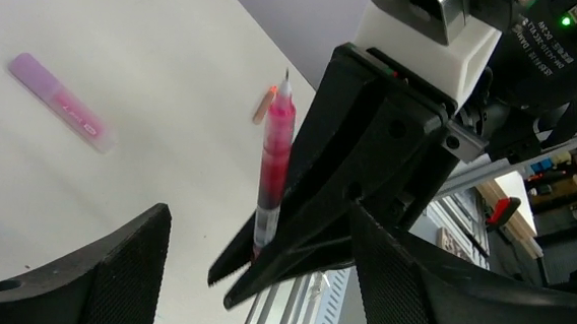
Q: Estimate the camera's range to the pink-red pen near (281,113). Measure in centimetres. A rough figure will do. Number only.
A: 12
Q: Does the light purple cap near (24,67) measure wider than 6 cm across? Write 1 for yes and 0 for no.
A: 0
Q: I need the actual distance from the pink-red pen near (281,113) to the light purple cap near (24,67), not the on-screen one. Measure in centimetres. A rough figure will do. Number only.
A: 34
